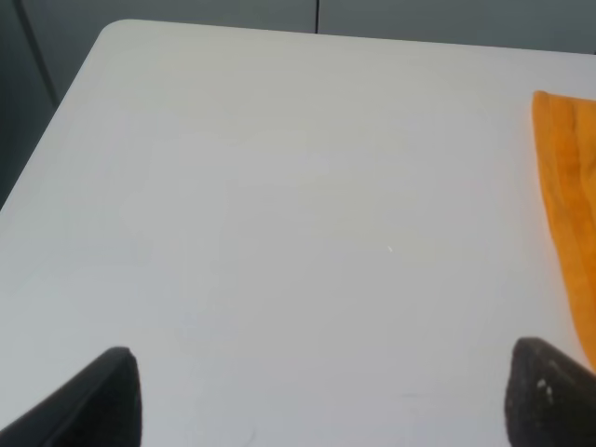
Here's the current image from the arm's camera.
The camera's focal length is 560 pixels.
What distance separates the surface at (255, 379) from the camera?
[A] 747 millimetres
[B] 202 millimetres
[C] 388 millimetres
[C] 388 millimetres
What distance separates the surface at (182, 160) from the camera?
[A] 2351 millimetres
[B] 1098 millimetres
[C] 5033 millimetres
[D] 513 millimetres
[D] 513 millimetres
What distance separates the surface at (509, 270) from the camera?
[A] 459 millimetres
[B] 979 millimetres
[A] 459 millimetres
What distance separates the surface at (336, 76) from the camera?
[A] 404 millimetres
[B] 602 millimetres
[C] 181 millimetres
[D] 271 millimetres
[B] 602 millimetres
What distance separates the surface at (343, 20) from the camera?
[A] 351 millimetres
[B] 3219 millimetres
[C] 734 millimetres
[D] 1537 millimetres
[C] 734 millimetres
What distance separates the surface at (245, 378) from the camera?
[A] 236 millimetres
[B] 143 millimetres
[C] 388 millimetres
[C] 388 millimetres
